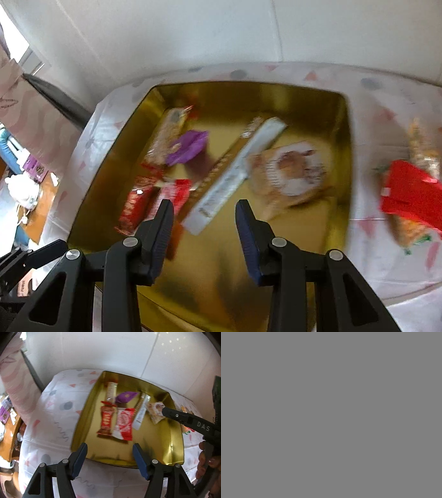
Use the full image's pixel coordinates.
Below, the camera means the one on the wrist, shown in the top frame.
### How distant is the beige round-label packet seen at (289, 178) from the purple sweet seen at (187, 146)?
approx 12.2 centimeters

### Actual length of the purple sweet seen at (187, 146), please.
Roughly 6.4 centimeters at its longest.

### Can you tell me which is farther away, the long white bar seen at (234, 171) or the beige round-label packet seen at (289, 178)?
The long white bar, it's more distant.

